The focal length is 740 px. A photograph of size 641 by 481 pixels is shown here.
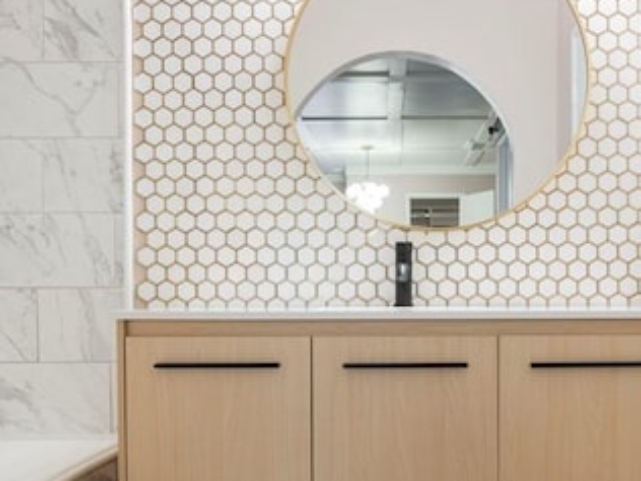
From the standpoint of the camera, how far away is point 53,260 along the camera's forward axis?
2193mm

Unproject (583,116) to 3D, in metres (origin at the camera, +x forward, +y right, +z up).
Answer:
(2.05, 0.74, 0.35)

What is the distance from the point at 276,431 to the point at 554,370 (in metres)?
0.61

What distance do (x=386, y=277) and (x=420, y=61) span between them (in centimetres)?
60

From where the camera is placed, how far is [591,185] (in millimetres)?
2040

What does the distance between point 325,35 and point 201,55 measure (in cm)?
35

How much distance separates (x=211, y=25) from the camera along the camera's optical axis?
7.18 feet

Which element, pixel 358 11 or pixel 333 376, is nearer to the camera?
pixel 333 376

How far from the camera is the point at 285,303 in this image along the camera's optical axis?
211 cm

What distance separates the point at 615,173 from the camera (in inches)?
80.1

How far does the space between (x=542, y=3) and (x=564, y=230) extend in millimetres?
630

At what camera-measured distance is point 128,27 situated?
221 cm

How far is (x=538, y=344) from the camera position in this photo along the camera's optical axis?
1.53 metres

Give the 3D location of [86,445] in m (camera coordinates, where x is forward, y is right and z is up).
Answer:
(2.04, -0.63, -0.56)

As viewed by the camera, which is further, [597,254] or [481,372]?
[597,254]

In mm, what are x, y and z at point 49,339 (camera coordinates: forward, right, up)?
(2181, -758, -287)

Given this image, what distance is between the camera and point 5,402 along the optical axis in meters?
2.19

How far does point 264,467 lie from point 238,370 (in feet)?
0.70

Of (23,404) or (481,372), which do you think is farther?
(23,404)

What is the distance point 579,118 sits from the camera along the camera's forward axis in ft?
6.73

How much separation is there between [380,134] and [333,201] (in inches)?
8.9
